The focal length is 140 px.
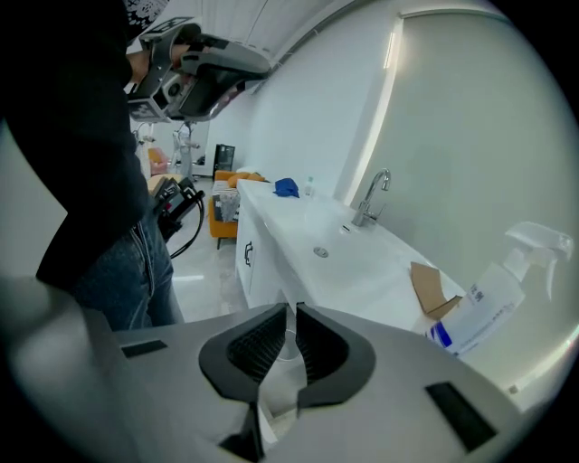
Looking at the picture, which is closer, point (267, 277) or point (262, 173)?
point (267, 277)

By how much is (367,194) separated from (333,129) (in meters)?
0.564

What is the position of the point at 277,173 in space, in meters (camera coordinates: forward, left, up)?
(1.454, 0.138, 0.727)

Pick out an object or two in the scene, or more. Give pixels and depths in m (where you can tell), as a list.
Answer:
- counter (354, 263)
- dark drawer handle (246, 255): 0.645 m

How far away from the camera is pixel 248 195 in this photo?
0.499 metres

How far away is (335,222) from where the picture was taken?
585 mm

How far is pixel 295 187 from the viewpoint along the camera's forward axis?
777 mm

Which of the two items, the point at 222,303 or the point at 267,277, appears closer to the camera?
the point at 267,277

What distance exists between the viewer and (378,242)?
1.572ft

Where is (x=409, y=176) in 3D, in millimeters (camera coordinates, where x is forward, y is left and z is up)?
(527, -618, 310)

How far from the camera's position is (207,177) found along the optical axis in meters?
3.121

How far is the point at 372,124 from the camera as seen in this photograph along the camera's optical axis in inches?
23.38

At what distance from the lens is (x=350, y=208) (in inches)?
26.45

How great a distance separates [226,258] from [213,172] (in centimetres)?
287.4

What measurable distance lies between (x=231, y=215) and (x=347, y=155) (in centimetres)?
101.6

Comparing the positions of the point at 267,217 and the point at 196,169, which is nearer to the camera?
the point at 267,217

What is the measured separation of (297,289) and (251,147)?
10.056ft

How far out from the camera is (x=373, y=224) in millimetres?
538
